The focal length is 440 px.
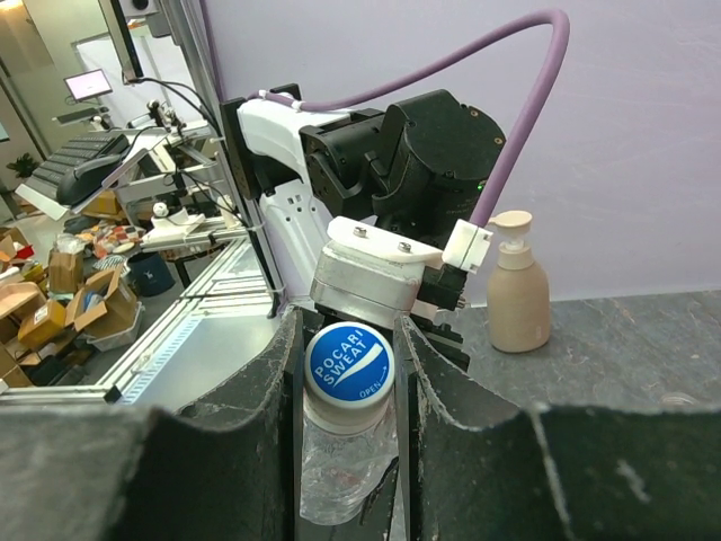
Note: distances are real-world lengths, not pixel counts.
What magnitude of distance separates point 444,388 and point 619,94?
713 millimetres

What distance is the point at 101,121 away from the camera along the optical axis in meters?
3.660

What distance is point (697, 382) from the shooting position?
536mm

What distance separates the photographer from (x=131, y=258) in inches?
121.33

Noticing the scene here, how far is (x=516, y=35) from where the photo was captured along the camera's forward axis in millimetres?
624

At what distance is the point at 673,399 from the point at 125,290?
8.872 feet

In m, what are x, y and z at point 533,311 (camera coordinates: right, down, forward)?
(0.243, 0.055, 0.612)

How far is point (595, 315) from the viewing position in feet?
2.244

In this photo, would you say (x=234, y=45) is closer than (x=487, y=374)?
No

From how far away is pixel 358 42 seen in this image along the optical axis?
665mm

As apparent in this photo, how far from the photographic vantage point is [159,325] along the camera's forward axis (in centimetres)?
96.2

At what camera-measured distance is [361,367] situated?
125mm

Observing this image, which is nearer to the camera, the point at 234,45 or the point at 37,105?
the point at 234,45

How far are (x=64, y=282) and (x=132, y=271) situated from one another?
0.387m

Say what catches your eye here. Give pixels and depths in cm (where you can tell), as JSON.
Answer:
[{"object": "blue cap", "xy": [349, 363], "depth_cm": 12.6}, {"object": "clear bottle", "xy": [344, 462]}]

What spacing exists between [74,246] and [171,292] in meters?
0.690

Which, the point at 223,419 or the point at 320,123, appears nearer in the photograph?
the point at 223,419

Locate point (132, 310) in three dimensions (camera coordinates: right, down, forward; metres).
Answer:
(-1.325, 0.225, 2.569)
